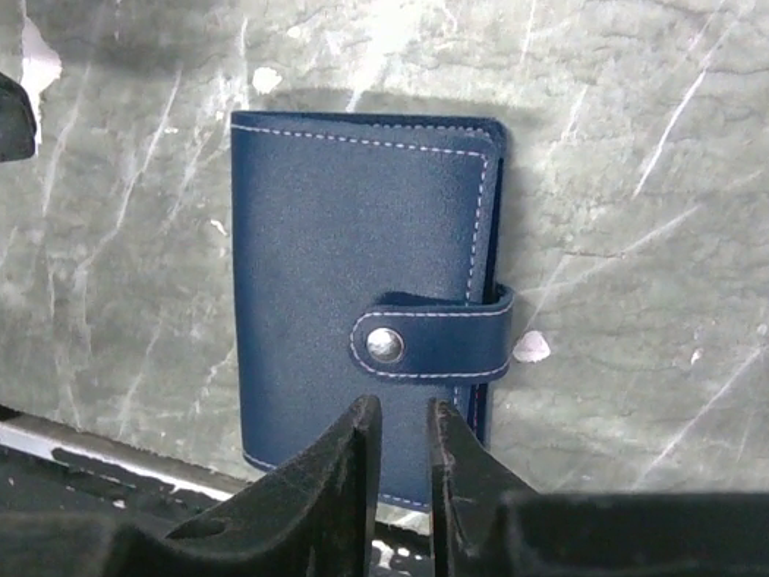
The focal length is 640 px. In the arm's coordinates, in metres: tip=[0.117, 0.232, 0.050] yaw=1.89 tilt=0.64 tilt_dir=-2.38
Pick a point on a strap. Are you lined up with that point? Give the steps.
Strap: at (440, 343)
Going straight down, the gripper lands at: (428, 386)
Gap right in the picture ≈ 0.003 m
Gap up in the picture ≈ 0.012 m
Picture right, in the arm's axes = (cos(yaw), sin(yaw)) = (cos(1.89), sin(1.89)) = (-0.314, 0.949)
Picture up, in the arm's axes = (-sin(yaw), cos(yaw)) = (-0.949, -0.314)
Move = gap right * picture right + gap up * picture up = 0.003 * (-0.314, 0.949) + 0.012 * (-0.949, -0.314) = (-0.012, -0.001) m
New position = tip + move = (0.117, 0.232) + (-0.012, -0.001) = (0.105, 0.231) m
Length of the move = sqrt((-0.012)^2 + (-0.001)^2) = 0.012 m
Lined up (within 0.02 m)? 0.012 < 0.02, so yes
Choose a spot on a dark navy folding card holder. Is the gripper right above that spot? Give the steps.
Dark navy folding card holder: at (371, 299)
Going straight down, the gripper lands at: (428, 386)
Gap right in the picture ≈ -0.018 m
Gap up in the picture ≈ 0.021 m
Picture right, in the arm's axes = (cos(yaw), sin(yaw)) = (cos(1.89), sin(1.89)) = (-0.314, 0.949)
Picture up, in the arm's axes = (-sin(yaw), cos(yaw)) = (-0.949, -0.314)
Move = gap right * picture right + gap up * picture up = -0.018 * (-0.314, 0.949) + 0.021 * (-0.949, -0.314) = (-0.014, -0.024) m
New position = tip + move = (0.117, 0.232) + (-0.014, -0.024) = (0.103, 0.208) m
Length of the move = sqrt((-0.014)^2 + (-0.024)^2) = 0.028 m
Lined up (within 0.02 m)? 0.028 >= 0.02, so no
